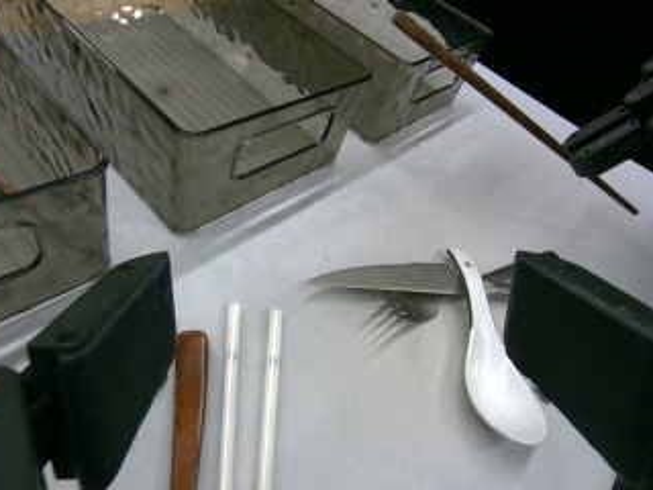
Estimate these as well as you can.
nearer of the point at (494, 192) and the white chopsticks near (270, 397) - The white chopsticks near (270, 397).
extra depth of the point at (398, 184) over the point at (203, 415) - 6.3 in.
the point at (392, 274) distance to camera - 11.0 in.
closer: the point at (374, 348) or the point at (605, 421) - The point at (605, 421).
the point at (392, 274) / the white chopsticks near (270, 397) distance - 4.3 in.
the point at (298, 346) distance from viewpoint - 9.5 in.
